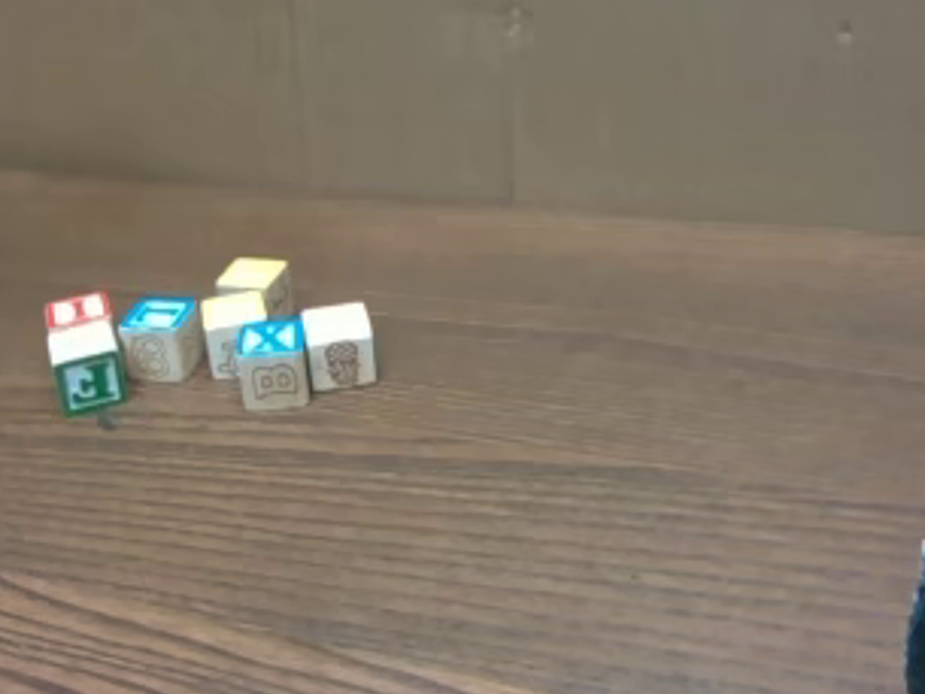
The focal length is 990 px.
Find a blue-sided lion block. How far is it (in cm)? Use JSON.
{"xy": [165, 347], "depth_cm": 47.3}
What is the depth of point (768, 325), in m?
0.498
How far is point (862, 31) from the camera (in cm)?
55.1
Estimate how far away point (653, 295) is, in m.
0.536
